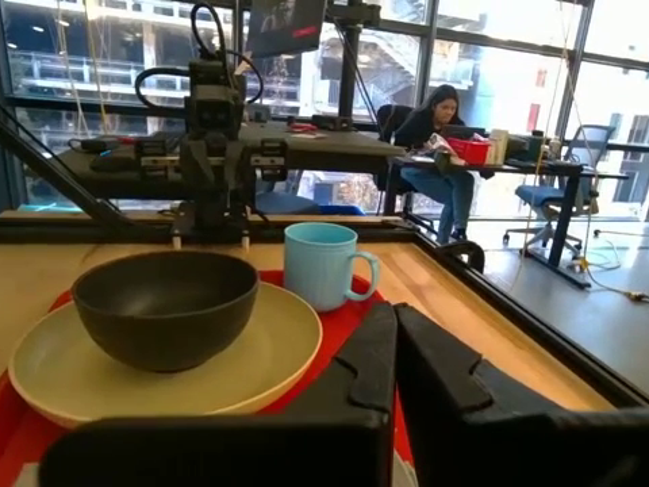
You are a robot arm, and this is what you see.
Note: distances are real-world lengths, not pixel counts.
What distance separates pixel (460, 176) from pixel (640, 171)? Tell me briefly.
About 270 cm, straight-line.
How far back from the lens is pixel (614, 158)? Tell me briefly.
Roughly 440 cm.
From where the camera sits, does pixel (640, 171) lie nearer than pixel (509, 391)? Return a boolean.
false
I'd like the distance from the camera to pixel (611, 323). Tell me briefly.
Looks like 253 cm.
